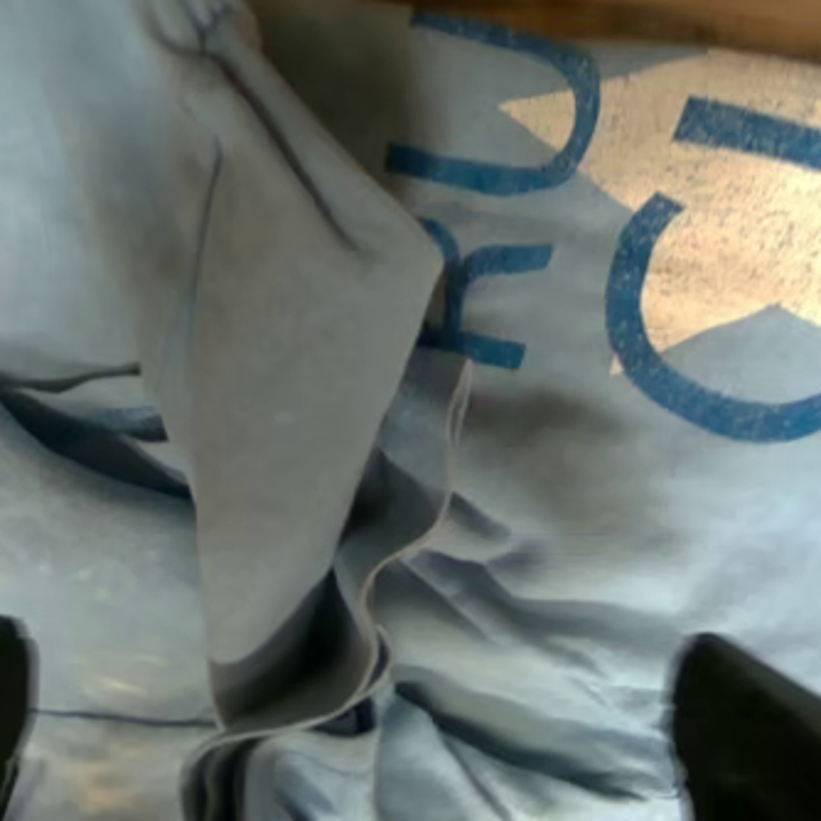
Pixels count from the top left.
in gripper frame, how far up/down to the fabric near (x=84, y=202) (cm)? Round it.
4 up
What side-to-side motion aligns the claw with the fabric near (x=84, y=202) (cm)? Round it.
5 to the left
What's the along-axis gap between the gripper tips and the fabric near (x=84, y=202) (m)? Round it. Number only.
0.07
